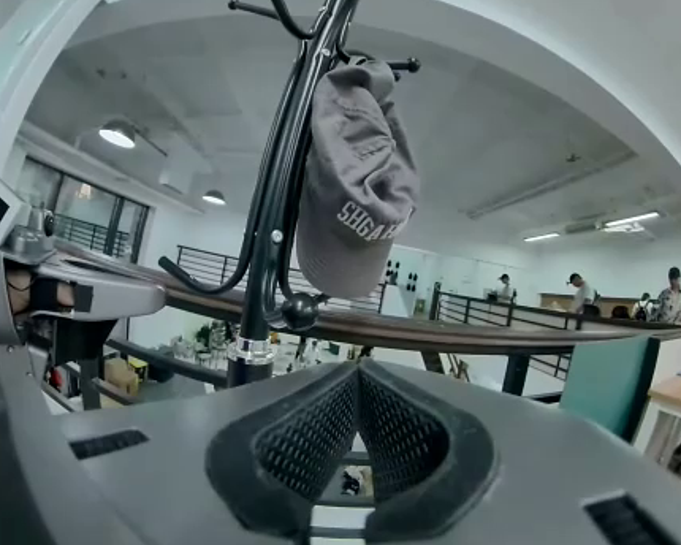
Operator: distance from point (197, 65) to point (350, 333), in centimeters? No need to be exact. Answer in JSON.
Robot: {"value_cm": 347}
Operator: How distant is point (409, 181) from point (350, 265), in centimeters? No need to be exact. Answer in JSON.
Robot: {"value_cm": 11}
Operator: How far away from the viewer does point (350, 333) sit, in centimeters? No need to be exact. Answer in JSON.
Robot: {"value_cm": 54}
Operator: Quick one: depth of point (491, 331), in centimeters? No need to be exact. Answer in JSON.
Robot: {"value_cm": 57}
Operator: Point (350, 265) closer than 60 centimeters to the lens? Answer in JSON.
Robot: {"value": true}
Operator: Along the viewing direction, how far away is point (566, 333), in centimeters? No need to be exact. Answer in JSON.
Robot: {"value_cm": 58}
